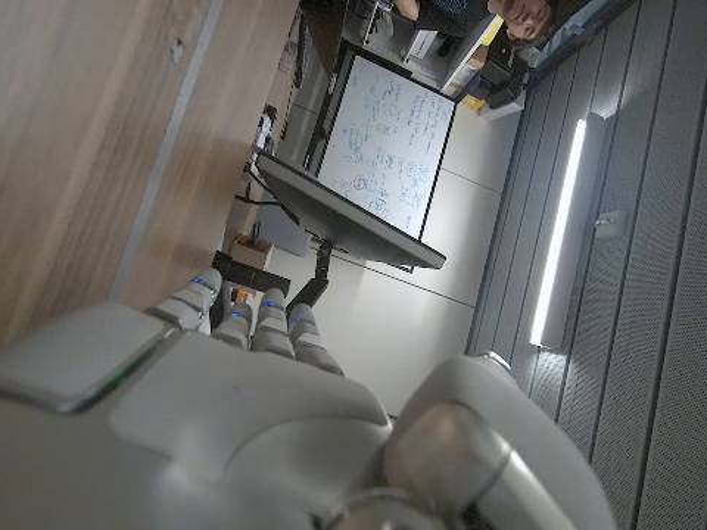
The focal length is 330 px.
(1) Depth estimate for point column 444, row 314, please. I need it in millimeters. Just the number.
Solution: 2295
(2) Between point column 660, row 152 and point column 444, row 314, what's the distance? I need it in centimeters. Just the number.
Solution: 133
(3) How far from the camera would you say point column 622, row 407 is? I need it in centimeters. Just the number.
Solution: 129
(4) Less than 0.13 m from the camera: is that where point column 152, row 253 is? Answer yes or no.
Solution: No
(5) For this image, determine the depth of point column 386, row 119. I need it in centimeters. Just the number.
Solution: 202
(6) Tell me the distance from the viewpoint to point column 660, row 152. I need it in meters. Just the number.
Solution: 1.43
